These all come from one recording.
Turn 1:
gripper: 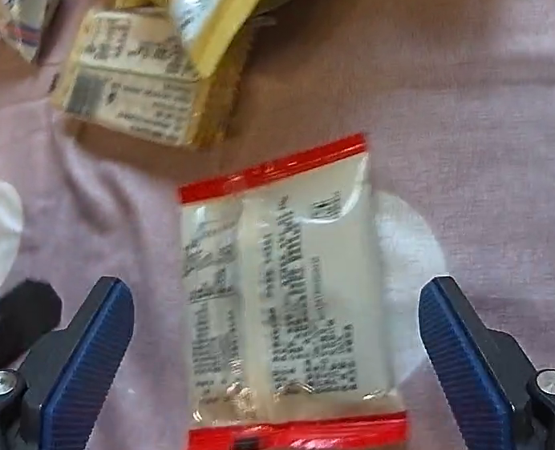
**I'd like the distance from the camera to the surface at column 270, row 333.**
It's 6.1 inches away.

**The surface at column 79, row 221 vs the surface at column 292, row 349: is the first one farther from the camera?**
yes

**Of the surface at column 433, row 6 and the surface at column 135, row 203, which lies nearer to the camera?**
The surface at column 433, row 6 is closest.

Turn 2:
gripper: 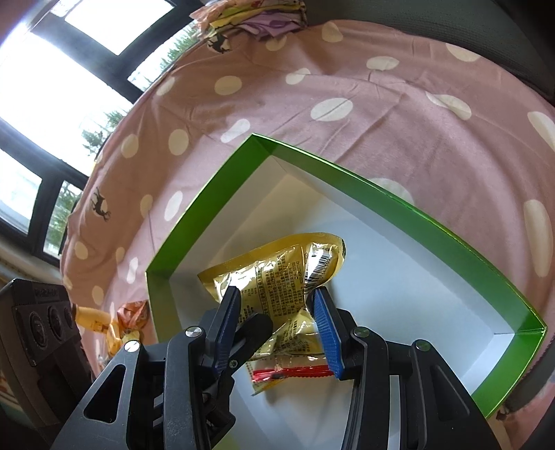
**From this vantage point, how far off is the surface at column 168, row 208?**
Looks like 16.2 inches.

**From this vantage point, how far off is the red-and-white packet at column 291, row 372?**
That's 5.3 inches.

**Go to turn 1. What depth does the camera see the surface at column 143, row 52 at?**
Roughly 7.7 inches from the viewpoint.

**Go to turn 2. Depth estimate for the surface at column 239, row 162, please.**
Roughly 8.3 inches from the viewpoint.

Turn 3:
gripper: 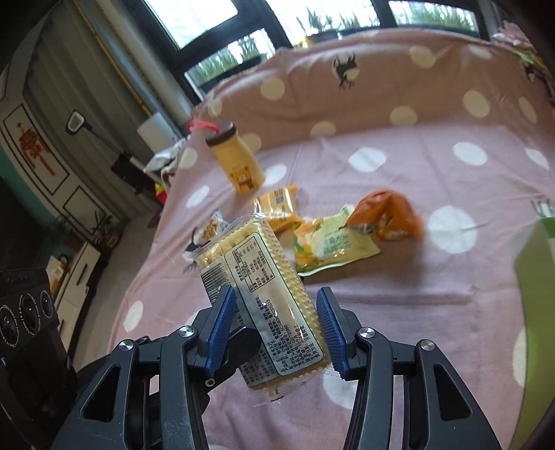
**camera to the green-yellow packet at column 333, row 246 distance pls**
9.4 inches, roughly.

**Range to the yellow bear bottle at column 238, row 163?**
Looks like 14.8 inches.

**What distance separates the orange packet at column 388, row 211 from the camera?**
That's 7.6 inches.

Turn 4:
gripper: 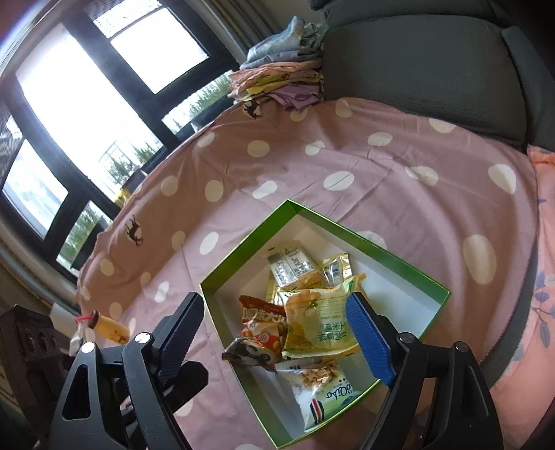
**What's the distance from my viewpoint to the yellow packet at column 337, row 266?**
Roughly 11.2 inches from the viewpoint.

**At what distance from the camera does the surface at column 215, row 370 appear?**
It's roughly 11.3 inches from the lens.

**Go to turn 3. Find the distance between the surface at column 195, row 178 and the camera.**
About 21.7 inches.

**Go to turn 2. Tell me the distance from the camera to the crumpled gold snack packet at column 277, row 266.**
Somewhere near 5.1 inches.

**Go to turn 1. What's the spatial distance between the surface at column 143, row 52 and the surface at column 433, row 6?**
Just about 4.7 inches.

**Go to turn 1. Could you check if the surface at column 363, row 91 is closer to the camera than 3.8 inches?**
no

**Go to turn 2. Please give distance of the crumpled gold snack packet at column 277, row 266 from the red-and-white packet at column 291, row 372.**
I'd say 3.3 inches.

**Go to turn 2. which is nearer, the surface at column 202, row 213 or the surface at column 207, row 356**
That's the surface at column 207, row 356.

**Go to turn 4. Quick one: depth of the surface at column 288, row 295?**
It's roughly 8.6 inches from the lens.

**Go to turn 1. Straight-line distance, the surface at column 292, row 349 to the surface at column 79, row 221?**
Estimated: 4.5 inches.

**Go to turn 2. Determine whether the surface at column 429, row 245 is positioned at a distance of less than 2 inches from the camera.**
no

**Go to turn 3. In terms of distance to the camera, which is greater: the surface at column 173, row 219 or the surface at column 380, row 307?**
The surface at column 173, row 219 is the more distant one.

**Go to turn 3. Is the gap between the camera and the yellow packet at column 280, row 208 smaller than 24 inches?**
yes

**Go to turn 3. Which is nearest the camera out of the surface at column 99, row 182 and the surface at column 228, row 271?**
Pretty sure it's the surface at column 228, row 271.

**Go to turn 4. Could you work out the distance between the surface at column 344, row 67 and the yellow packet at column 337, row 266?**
About 25.0 inches.

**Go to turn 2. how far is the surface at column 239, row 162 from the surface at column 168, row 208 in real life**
That's roughly 10.9 inches.

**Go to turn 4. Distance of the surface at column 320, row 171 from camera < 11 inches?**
no

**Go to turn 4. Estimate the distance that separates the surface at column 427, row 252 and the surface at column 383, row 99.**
Best guess: 17.7 inches.

